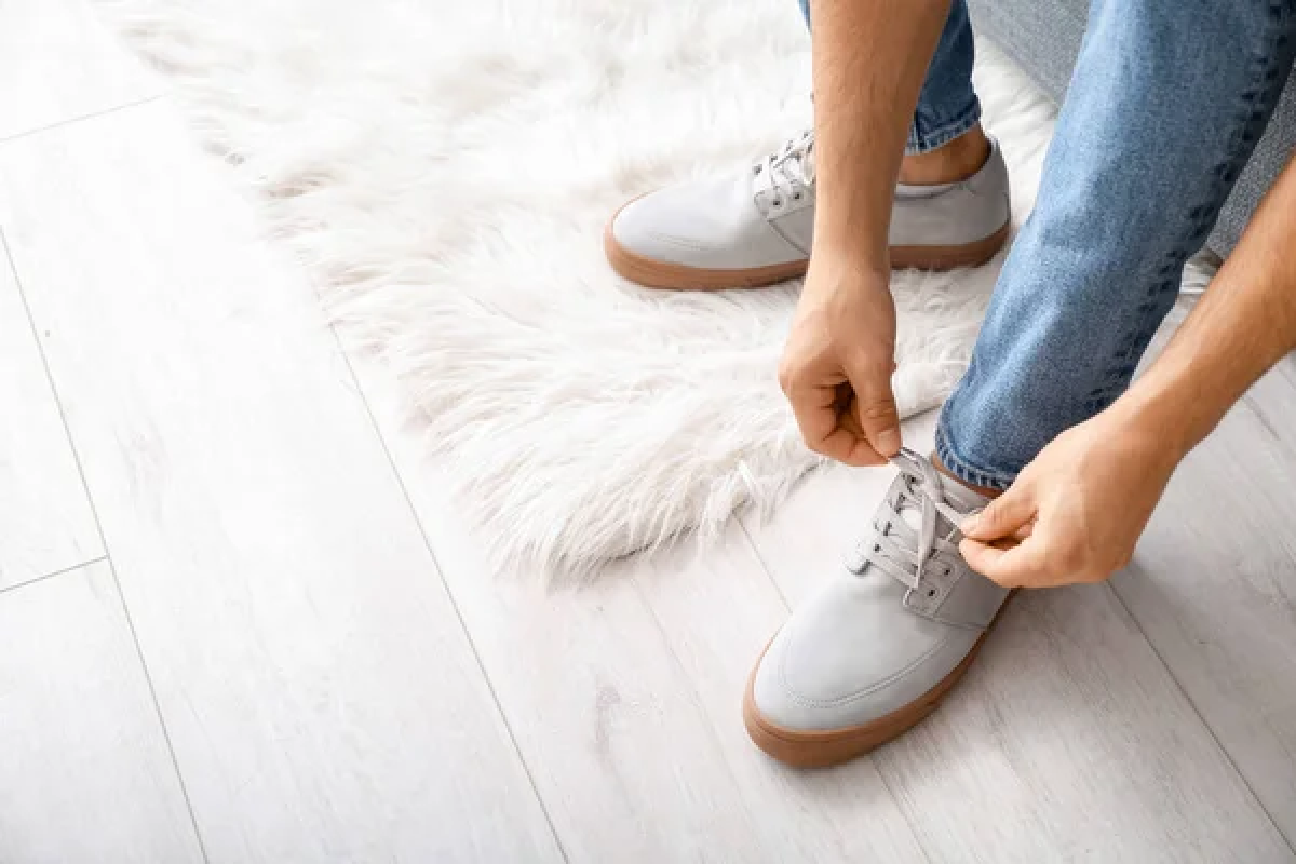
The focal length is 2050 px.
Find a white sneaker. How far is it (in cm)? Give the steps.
Position in the image: (785, 223)
Endpoints: (603, 236), (1009, 210)
Apparent span = √((1009 - 603)² + (236 - 210)²) = 407 px
Physical span ≈ 29.0 cm
Distance from the camera = focal length × physical span / apparent span = 2050 × 29.0 / 407 = 146.1 cm
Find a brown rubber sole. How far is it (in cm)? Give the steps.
Position in the image: (793, 268)
Endpoints: (621, 273), (1001, 247)
Apparent span = √((1001 - 621)² + (273 - 247)²) = 381 px
Physical span ≈ 27.5 cm
Distance from the camera = focal length × physical span / apparent span = 2050 × 27.5 / 381 = 148.0 cm
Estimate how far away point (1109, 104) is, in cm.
108.4
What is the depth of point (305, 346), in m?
1.48
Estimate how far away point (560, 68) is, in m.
1.62
